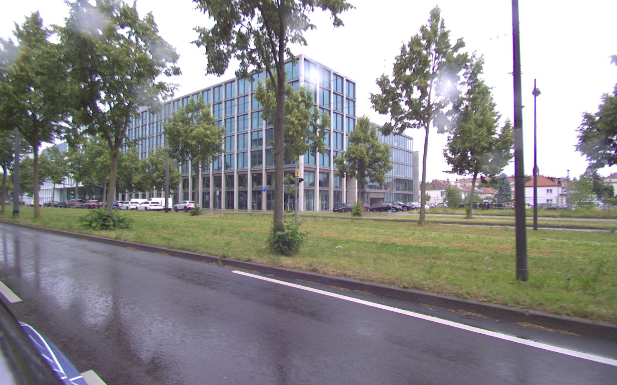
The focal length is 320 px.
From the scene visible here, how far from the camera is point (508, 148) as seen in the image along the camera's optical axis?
23325mm

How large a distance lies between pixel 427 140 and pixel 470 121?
89.6 inches

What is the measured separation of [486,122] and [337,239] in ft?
58.3

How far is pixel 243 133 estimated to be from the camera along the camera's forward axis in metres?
60.2

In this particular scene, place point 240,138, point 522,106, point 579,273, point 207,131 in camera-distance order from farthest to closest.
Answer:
point 240,138
point 207,131
point 579,273
point 522,106

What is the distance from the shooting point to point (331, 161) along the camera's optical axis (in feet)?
187

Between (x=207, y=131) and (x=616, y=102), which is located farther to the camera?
(x=207, y=131)

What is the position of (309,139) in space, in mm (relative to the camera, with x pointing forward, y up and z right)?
(21603, 3388, 398)

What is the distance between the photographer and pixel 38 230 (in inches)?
642

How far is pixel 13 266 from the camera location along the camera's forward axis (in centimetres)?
797

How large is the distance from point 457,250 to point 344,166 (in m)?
22.6

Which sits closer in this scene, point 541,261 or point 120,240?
point 541,261

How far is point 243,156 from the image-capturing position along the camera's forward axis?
5975cm

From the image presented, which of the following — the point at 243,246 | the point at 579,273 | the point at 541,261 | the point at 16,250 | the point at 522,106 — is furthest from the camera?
the point at 16,250

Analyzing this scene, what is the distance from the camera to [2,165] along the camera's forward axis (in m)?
23.9

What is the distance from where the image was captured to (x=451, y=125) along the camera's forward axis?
16.5 m

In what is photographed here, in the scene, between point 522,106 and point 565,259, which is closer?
point 522,106

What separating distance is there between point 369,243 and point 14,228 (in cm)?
1971

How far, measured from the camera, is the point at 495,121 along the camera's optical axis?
2454cm

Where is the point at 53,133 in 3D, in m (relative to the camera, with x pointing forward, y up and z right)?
(19.50, 3.44, -15.20)

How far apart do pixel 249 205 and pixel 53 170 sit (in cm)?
3168

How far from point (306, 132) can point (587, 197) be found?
4324cm

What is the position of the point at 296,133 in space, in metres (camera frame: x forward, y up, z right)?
(20.14, 3.55, -0.48)
